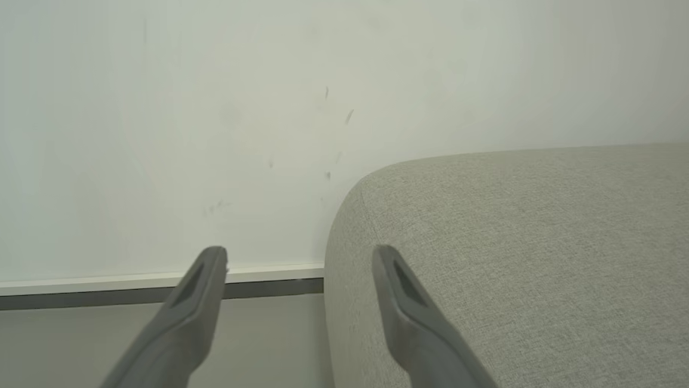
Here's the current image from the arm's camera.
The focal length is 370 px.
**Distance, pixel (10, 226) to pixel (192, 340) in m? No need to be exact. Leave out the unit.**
0.70

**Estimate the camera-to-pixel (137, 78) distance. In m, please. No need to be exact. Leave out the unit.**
0.49

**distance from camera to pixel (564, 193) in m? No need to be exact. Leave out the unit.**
0.34

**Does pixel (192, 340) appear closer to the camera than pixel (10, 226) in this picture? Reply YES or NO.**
YES

